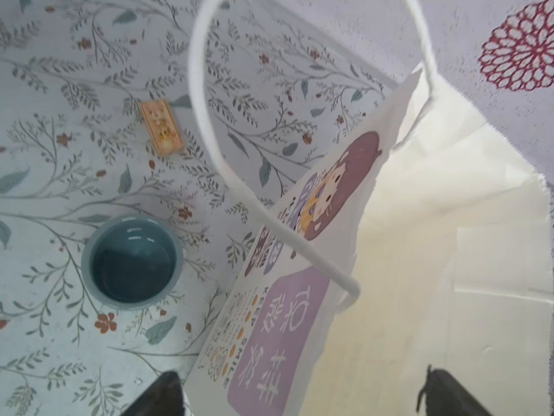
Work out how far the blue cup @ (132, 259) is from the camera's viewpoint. Somewhere near 322 mm.
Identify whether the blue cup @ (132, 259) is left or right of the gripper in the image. That's left.
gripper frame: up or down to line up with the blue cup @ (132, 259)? Move down.
